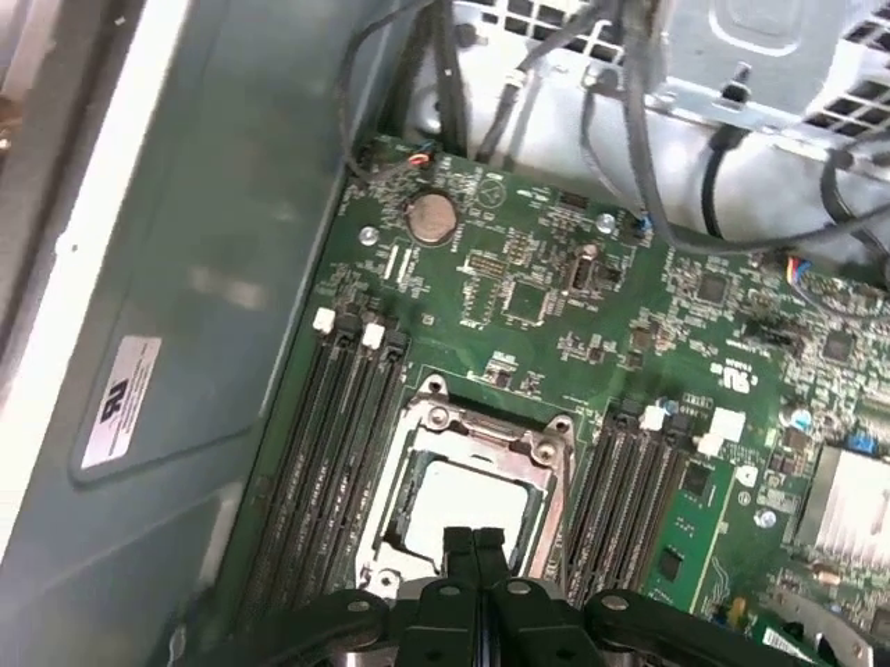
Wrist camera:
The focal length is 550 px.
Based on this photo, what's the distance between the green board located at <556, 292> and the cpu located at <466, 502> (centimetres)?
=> About 9.5 centimetres apart.
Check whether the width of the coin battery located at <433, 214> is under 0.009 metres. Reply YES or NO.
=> NO
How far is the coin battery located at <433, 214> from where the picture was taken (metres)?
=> The camera is 0.230 metres from the coin battery located at <433, 214>.
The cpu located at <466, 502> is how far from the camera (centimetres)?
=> That's 22.2 centimetres.
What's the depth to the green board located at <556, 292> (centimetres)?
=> Approximately 23.4 centimetres.
